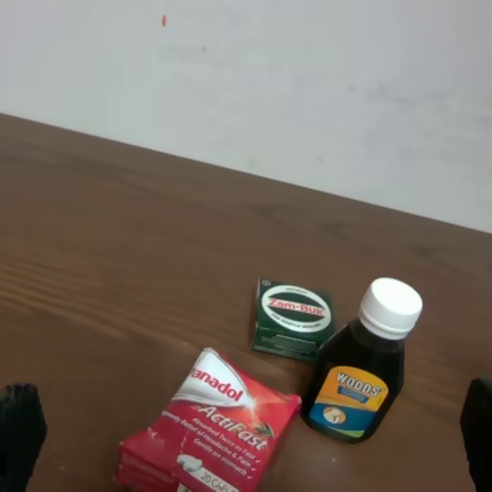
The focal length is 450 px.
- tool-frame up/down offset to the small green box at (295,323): down by 5.0 in
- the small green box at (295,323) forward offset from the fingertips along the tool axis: 8.1 in
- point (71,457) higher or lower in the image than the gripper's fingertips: lower
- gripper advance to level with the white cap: 4.8 in
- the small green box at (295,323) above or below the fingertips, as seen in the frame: above
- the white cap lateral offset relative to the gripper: right by 3.0 in
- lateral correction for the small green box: right by 1.6 in
